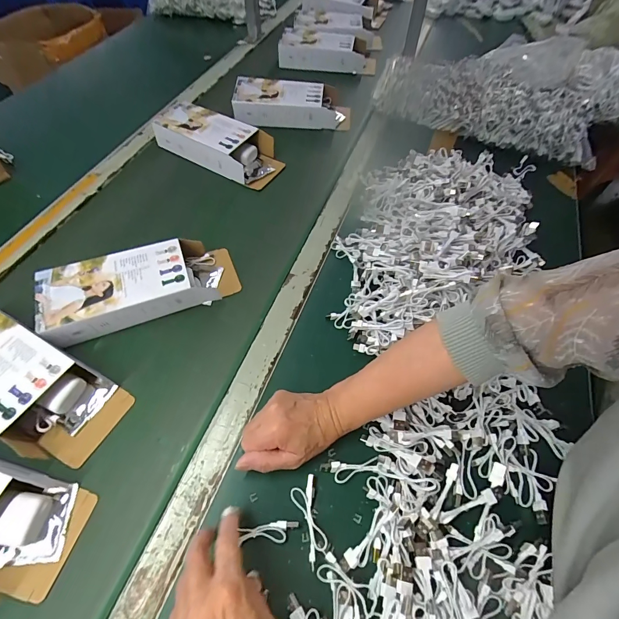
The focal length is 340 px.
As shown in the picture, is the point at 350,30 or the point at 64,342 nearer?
the point at 64,342

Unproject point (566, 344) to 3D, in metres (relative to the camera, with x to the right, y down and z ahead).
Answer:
(0.179, 0.024, 0.234)

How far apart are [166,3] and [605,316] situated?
1.389m

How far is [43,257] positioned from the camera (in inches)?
21.70

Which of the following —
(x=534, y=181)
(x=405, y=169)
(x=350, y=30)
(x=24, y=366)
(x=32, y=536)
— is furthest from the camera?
(x=350, y=30)

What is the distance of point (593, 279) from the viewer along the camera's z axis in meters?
0.223

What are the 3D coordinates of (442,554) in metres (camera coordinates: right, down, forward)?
(0.128, 0.236, 0.325)

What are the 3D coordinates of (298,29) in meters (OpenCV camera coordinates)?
(-0.030, -0.740, 0.890)

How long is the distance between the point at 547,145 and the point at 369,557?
768mm

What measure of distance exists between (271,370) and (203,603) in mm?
239

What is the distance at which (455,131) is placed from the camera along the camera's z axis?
708mm

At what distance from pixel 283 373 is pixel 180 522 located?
0.633ft

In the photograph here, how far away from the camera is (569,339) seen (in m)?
0.230

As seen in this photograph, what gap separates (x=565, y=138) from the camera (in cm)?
64.1

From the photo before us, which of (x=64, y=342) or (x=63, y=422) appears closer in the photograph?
(x=63, y=422)

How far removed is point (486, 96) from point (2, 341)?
2.896 feet

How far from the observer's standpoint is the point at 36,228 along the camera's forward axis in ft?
1.879

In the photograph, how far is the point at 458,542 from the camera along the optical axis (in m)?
0.342

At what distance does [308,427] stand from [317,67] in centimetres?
93.1

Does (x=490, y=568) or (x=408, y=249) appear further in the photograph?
(x=408, y=249)

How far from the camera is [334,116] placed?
0.729 metres

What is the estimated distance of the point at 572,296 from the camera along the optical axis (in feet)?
0.750

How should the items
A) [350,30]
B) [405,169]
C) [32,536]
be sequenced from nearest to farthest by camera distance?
[32,536], [405,169], [350,30]
